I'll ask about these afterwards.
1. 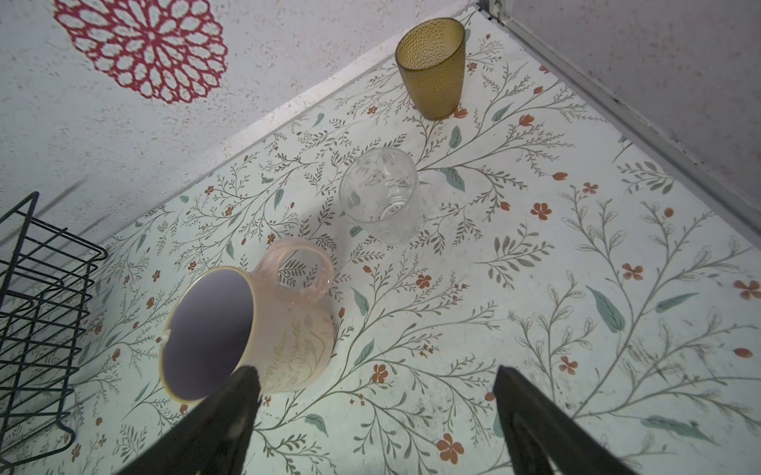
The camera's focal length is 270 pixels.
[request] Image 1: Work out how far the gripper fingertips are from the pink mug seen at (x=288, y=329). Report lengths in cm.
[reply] about 12.9 cm
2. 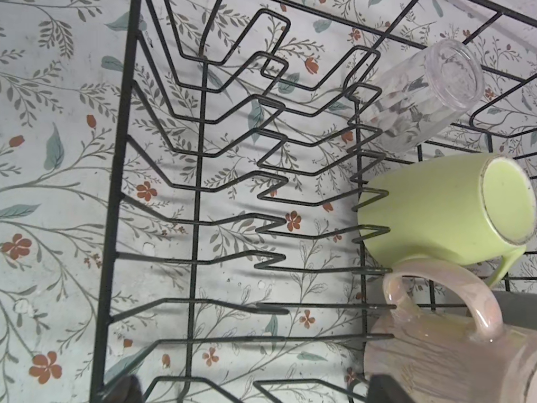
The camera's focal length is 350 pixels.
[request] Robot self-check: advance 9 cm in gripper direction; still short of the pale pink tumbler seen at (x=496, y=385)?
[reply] no
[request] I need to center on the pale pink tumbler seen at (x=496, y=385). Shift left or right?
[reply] right
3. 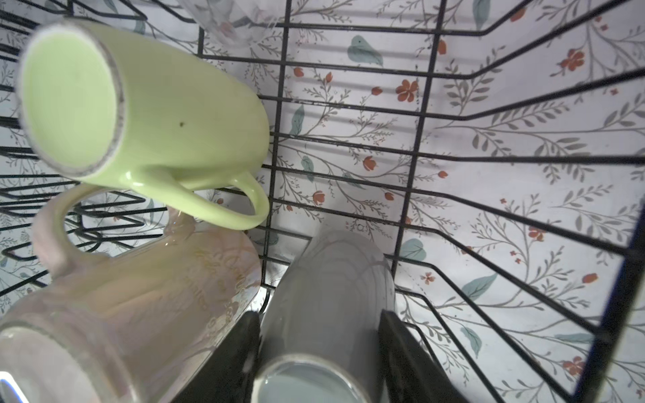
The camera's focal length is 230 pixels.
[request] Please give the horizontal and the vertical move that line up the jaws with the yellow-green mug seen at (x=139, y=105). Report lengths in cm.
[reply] 7.0 cm left; 7.8 cm up
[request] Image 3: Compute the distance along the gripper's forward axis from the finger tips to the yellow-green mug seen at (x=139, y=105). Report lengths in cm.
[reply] about 3.4 cm
